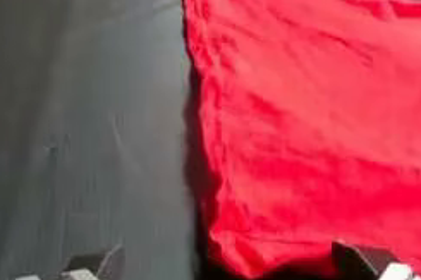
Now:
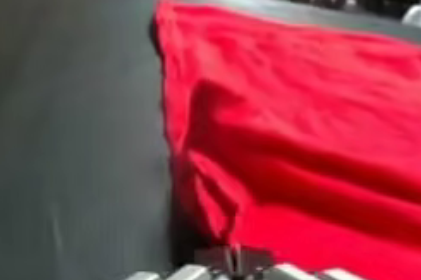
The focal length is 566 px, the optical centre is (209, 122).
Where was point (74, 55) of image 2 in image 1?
[110, 4]
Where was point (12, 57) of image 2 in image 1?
[62, 4]
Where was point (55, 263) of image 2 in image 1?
[117, 153]
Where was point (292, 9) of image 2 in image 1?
out of view
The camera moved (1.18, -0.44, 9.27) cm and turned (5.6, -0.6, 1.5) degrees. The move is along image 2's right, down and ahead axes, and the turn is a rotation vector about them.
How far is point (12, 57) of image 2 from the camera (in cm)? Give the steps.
Match in image 1: (62, 4)
Lens distortion: small
Without the rotation = (62, 4) rotated by (-5.6, 0.6, -1.5) degrees = (68, 65)
Disparity in x = 68 − 12 = 56 px
Pixels from centre = 68 − 209 = -141 px
Depth = (focal length × move right − pixels from centre × move ahead) ÷ disparity = (566 × 1.18 − (-141) × 9.27) ÷ 56 = (667.88 − (-1307.07)) ÷ 56 = 1974.95 ÷ 56 = 35.3 cm
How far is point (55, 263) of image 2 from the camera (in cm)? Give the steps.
Match in image 1: (117, 153)
Lens distortion: small
Without the rotation = (117, 153) rotated by (-5.6, 0.6, -1.5) degrees = (124, 211)
Disparity in x = 124 − 55 = 69 px
Pixels from centre = 124 − 209 = -85 px
Depth = (focal length × move right − pixels from centre × move ahead) ÷ disparity = (566 × 1.18 − (-85) × 9.27) ÷ 69 = (667.88 − (-787.95)) ÷ 69 = 1455.83 ÷ 69 = 21.1 cm
